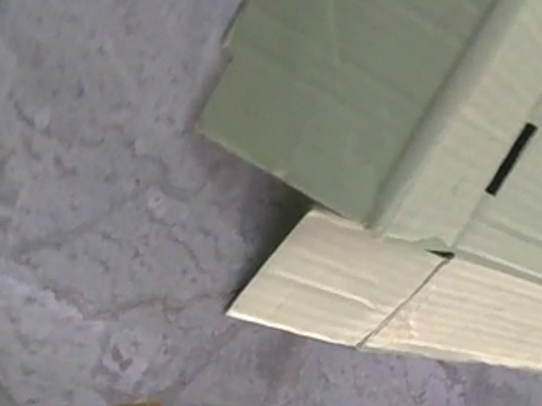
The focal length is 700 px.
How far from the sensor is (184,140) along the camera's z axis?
0.14 metres

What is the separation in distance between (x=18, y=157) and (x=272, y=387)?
90 millimetres

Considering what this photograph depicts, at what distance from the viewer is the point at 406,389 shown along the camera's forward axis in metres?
0.21

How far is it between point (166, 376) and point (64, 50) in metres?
0.08

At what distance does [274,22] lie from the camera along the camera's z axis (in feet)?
0.42

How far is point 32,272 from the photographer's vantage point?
134 mm

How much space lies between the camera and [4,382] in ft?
0.46

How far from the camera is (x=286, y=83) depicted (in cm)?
12.9

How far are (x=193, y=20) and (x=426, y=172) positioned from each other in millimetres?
52

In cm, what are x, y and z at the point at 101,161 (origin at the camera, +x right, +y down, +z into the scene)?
(-3.0, -0.8, 13.1)

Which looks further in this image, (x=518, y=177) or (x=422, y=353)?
(x=422, y=353)

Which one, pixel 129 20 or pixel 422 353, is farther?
pixel 422 353

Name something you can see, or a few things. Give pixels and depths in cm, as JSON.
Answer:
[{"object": "box", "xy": [509, 103], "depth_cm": 14.5}]

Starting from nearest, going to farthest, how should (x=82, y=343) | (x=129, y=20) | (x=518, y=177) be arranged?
(x=129, y=20) < (x=82, y=343) < (x=518, y=177)

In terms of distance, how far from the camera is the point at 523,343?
0.23 m

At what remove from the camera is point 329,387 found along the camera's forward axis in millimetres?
192

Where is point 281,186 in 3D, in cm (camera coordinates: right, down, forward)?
(0.3, -0.4, 15.4)

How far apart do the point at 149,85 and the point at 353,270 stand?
6.7cm
